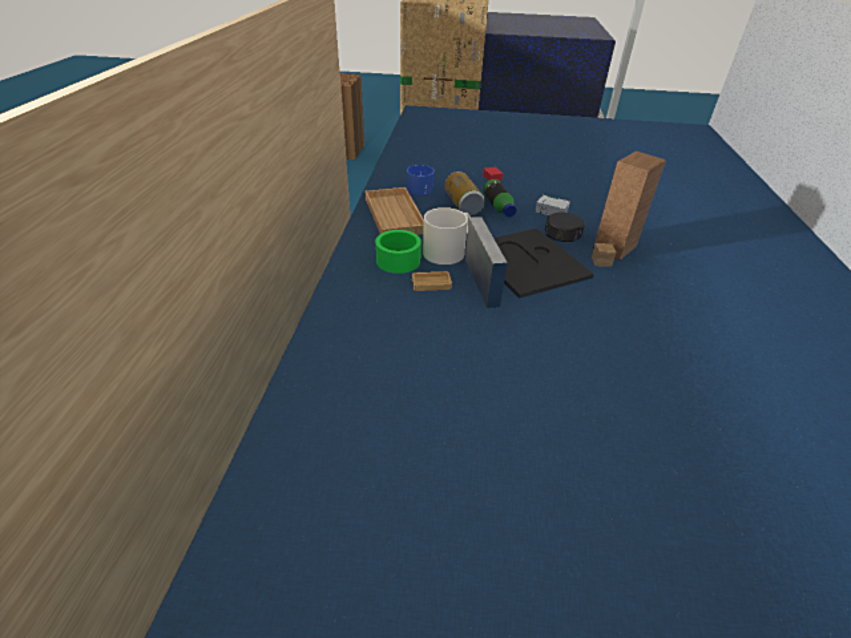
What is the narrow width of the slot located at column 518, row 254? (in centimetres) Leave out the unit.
5.0
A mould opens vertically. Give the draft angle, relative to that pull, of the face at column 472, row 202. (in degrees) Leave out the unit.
0
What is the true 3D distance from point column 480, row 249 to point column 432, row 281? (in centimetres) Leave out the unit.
11.8
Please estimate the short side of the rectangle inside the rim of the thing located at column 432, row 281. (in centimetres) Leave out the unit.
3.7
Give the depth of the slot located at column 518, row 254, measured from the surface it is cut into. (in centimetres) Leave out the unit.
0.6
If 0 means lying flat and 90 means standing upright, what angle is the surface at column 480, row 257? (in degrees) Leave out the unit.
89
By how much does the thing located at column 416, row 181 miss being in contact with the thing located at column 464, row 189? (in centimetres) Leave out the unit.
3.9
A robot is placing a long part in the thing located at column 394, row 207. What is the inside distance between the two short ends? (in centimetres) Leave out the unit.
19.4
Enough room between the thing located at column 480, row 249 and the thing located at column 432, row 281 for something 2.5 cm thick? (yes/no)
Yes
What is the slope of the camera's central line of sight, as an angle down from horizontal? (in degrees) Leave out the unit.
39
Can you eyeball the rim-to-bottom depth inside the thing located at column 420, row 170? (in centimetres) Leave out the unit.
4.9
